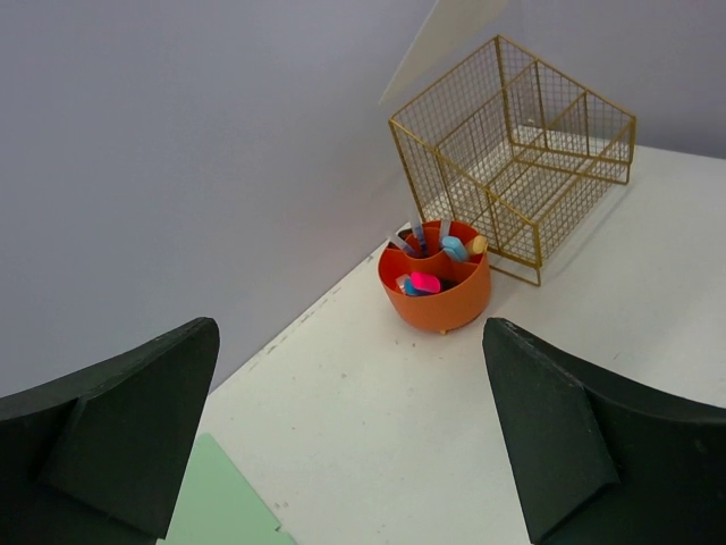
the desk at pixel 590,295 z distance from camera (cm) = 58
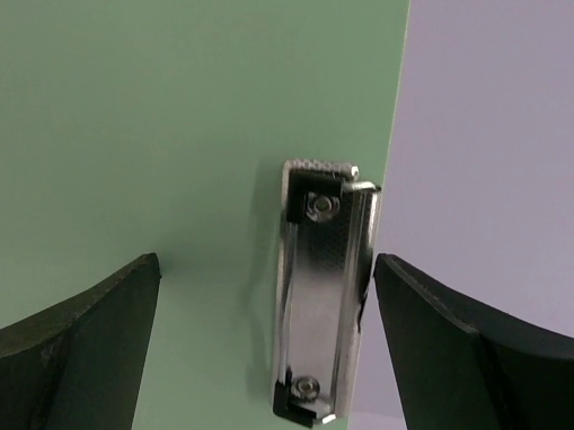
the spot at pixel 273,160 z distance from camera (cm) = 13
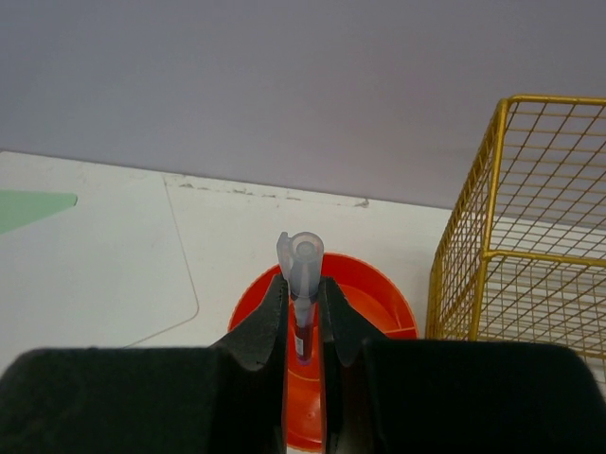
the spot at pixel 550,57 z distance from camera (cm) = 25
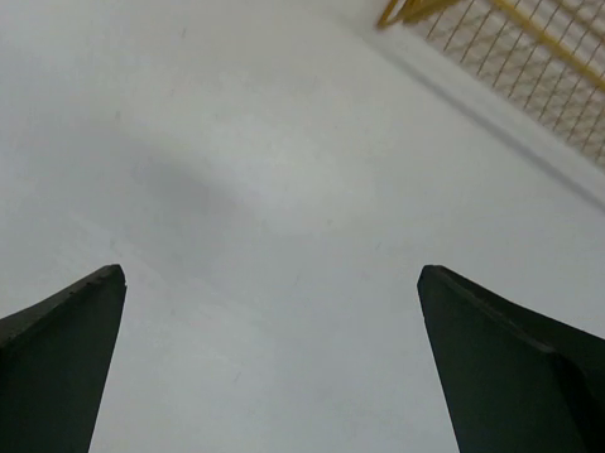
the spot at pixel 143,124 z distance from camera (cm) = 30
